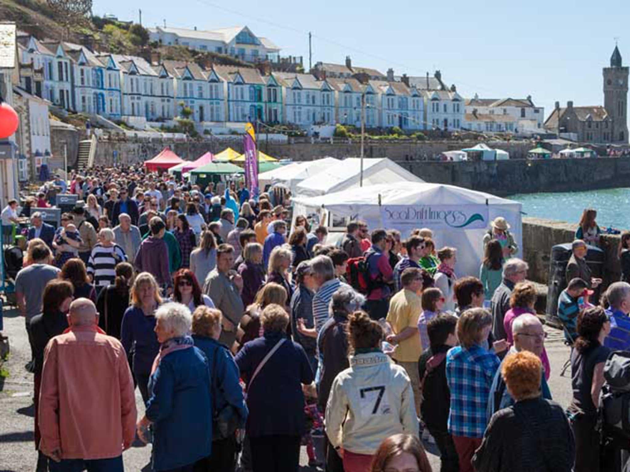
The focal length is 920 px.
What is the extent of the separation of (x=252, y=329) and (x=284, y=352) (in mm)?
1184

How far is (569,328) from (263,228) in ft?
23.8

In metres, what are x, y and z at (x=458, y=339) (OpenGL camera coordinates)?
(0.93, -0.67, -5.91)

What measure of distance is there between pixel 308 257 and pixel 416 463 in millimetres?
8661

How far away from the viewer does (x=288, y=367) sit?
5859 mm

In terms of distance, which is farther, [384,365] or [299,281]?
[299,281]

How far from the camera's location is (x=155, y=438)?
5.40m

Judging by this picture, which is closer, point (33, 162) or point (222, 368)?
point (222, 368)

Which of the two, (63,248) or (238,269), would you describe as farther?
(63,248)

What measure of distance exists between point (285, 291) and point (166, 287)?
14.1 feet

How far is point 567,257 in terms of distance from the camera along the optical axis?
12211mm

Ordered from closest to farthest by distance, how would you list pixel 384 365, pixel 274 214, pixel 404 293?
1. pixel 384 365
2. pixel 404 293
3. pixel 274 214

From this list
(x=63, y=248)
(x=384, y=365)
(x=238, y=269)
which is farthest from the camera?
(x=63, y=248)

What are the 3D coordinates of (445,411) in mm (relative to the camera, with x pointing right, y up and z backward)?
(855, -1151, -5992)

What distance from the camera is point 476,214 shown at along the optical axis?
15.3 metres

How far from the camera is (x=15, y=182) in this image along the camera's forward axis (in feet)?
88.0

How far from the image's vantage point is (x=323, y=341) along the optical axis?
6.48 m

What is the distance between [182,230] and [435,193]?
4371 millimetres

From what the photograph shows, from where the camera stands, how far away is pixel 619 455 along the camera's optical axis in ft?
19.2

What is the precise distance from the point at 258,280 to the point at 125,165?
50932 mm

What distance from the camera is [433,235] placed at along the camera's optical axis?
1527 centimetres

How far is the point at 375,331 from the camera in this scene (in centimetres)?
519

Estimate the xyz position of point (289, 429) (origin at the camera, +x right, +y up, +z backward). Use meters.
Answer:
(-0.17, -1.24, -5.83)
